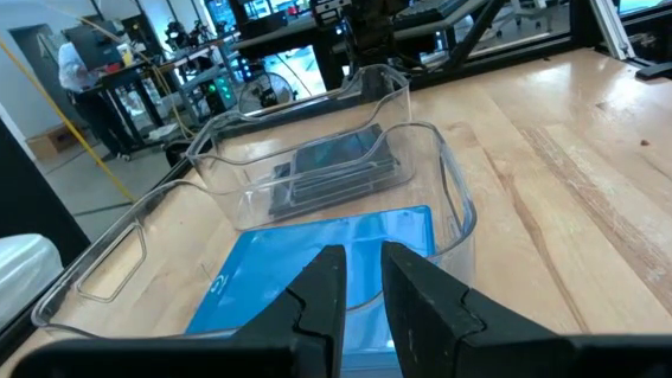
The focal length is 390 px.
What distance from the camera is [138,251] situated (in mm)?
461

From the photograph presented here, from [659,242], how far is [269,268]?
26.0 cm

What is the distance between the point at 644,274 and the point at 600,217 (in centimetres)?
5.9

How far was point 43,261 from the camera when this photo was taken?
122.8 cm

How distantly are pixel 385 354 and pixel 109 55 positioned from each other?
418.5cm

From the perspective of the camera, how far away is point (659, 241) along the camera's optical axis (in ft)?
0.83

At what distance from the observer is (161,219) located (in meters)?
0.53

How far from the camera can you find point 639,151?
33.8cm

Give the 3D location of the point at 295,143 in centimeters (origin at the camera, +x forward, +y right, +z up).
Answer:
(63.5, -6.8, 7.5)

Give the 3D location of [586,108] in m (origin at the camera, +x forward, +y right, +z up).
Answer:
(0.434, 0.280, 0.090)

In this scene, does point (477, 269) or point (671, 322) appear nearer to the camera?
point (671, 322)

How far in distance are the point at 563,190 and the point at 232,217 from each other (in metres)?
0.34

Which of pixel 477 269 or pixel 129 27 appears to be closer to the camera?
pixel 477 269

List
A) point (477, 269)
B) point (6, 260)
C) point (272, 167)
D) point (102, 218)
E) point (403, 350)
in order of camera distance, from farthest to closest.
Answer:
point (102, 218), point (6, 260), point (272, 167), point (477, 269), point (403, 350)

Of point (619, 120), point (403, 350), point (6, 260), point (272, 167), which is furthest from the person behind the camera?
point (6, 260)

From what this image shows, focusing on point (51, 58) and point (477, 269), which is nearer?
point (477, 269)

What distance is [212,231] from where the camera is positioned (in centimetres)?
45.1

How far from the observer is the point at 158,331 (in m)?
0.32

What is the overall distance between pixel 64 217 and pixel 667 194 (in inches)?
95.48

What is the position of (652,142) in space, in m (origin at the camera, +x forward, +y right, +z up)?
(0.342, 0.278, 0.041)

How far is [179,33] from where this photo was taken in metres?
4.10

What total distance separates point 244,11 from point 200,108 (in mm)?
3367

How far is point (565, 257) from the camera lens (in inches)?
10.37
